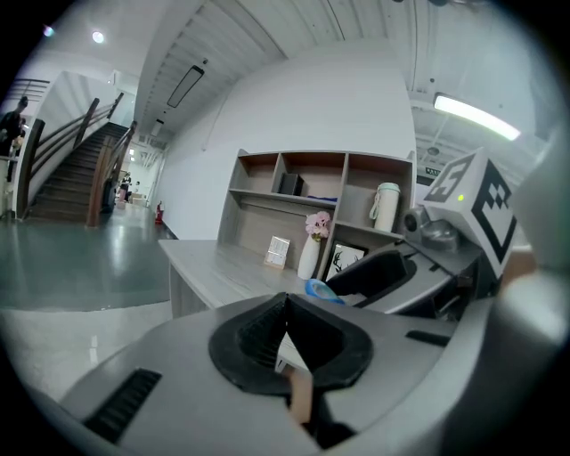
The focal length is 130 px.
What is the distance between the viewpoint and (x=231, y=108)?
1.225 meters

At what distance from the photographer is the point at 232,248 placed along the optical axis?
0.737 m

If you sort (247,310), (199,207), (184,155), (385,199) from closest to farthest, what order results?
(247,310) < (385,199) < (199,207) < (184,155)

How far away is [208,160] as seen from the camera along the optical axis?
129.7 centimetres

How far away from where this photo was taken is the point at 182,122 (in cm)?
221.6

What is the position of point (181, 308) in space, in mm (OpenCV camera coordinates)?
(-579, 458, 586)

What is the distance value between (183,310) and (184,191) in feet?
5.210

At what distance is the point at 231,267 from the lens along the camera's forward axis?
0.503 metres

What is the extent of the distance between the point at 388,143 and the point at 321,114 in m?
0.438

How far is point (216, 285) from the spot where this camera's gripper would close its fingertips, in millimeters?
337

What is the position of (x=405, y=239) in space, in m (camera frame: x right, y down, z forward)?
(0.137, 0.012, 0.120)

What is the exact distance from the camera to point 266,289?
0.418 metres

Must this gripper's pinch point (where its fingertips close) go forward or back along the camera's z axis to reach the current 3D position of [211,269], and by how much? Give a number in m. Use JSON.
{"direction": "forward", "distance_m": 0.329}

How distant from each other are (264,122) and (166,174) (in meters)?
2.961

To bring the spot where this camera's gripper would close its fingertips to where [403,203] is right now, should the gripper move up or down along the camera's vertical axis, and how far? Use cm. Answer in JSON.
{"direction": "up", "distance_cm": 14.7}

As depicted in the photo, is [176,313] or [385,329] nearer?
[385,329]

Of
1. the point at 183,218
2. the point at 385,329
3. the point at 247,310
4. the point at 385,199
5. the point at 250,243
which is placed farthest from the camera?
the point at 183,218

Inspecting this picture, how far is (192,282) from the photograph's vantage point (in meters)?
0.325

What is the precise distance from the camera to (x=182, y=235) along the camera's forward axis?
152.3cm

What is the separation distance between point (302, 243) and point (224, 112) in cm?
182.7

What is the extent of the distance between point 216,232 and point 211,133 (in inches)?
51.76

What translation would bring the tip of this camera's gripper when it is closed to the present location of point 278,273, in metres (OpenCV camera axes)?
(-0.030, 0.146, 0.456)

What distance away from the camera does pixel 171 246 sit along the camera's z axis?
0.505 metres

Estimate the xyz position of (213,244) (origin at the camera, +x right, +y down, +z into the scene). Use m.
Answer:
(-0.406, 0.095, 0.725)

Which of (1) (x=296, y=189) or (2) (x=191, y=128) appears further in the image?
(2) (x=191, y=128)

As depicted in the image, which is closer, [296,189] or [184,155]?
[296,189]

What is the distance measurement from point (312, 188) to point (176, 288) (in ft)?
2.862
